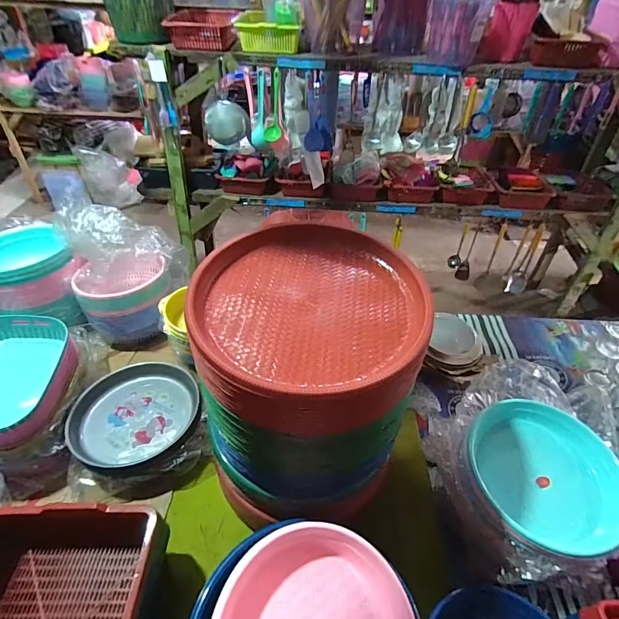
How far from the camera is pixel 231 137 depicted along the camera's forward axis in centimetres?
149.6

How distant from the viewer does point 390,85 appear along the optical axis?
137.9 centimetres

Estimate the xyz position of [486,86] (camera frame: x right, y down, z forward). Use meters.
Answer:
(0.624, -0.784, 1.358)

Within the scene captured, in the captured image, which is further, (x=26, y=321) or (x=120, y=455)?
(x=26, y=321)

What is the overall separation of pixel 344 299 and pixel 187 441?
523 mm

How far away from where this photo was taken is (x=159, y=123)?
1482 mm

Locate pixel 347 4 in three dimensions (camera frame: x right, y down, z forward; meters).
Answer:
(0.129, -1.044, 1.320)

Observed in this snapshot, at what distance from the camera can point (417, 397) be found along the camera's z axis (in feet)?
3.553

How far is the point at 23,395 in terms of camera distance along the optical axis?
87.6cm

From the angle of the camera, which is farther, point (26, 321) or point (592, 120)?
point (592, 120)

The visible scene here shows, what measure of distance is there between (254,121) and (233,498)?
4.238 ft

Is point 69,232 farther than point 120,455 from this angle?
Yes

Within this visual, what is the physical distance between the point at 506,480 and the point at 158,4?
5.666 feet

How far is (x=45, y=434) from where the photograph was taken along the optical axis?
0.849 meters

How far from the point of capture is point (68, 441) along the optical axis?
869mm

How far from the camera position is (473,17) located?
1201 mm

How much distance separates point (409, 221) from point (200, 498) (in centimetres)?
217.7

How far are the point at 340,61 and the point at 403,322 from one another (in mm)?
1157

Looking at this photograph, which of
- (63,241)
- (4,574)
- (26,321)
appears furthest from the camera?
(63,241)

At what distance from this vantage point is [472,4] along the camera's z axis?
3.837ft

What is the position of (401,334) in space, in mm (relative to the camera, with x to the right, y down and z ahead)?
(144, 39, 602)

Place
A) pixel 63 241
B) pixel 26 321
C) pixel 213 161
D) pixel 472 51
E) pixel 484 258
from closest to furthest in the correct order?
pixel 26 321 → pixel 63 241 → pixel 472 51 → pixel 213 161 → pixel 484 258

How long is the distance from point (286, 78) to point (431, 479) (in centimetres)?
134.3
